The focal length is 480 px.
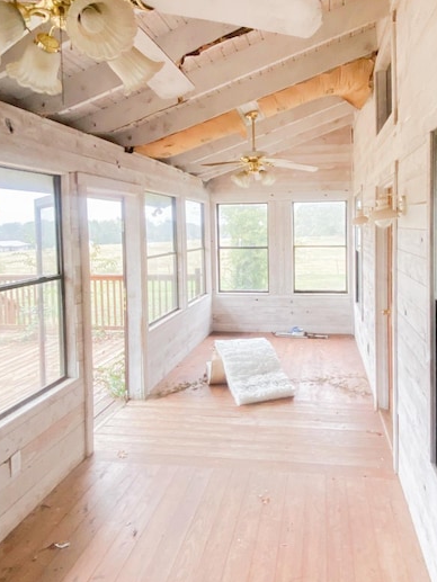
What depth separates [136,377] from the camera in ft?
16.1

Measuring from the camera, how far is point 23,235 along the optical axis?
10.00 ft

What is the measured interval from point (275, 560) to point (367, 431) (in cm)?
180

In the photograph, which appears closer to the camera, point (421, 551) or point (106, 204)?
point (421, 551)

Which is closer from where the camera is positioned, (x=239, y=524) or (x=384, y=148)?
(x=239, y=524)

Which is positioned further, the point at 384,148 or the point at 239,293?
the point at 239,293

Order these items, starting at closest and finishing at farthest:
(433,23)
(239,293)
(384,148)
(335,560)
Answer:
(433,23)
(335,560)
(384,148)
(239,293)

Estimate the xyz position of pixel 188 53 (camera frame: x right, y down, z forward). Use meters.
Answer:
(-0.17, -1.35, 2.75)

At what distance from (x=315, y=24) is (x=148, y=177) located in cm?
390

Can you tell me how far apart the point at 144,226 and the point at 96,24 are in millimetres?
3775

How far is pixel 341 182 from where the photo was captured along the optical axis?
24.4 ft

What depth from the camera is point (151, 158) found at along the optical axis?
5.17 metres

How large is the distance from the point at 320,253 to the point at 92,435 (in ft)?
16.7

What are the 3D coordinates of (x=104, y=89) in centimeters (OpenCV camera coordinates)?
(-70, -124, 301)

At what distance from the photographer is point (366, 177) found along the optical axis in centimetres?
508

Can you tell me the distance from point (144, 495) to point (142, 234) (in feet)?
8.42

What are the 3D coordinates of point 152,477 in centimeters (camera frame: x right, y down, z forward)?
(-46, 131, 334)

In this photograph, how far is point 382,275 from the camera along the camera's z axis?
14.6 ft

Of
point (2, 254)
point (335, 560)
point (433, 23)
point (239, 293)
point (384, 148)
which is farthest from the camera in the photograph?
point (239, 293)

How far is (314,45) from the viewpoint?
3.34 meters

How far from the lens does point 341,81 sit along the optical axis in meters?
4.21

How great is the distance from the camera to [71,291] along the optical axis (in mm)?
3462

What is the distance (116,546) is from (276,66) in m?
3.71
